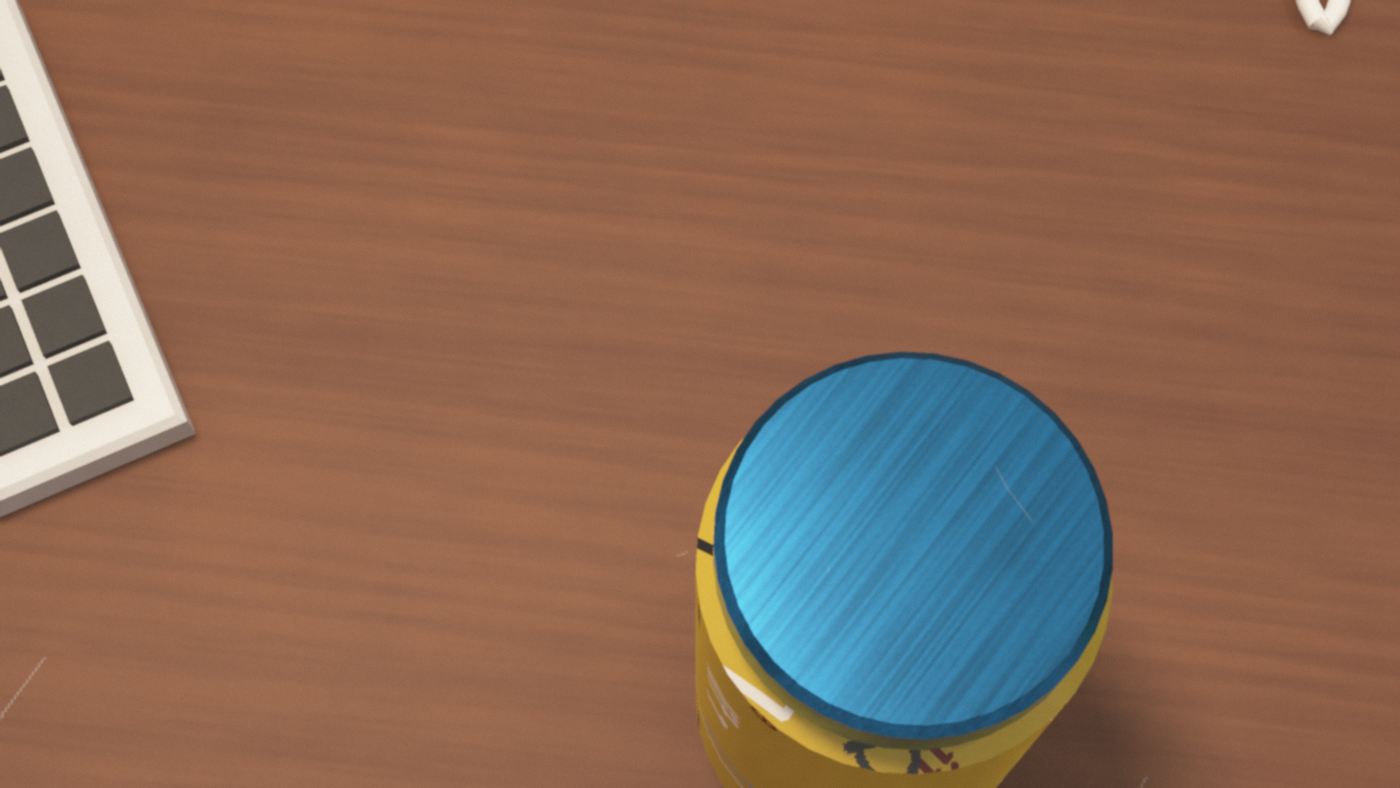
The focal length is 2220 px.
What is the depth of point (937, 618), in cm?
38.2
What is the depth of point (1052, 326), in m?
0.560
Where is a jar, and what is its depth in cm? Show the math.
Position in the image: (897, 580)
Opposite edges: (696, 569), (1112, 569)
Size in pixels = 1112 − 696 = 416 px
Real size ≈ 7.4 cm
Distance = focal length × real size / size in pixels = 2220 × 7.4 / 416 = 39.5 cm
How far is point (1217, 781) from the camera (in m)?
0.523
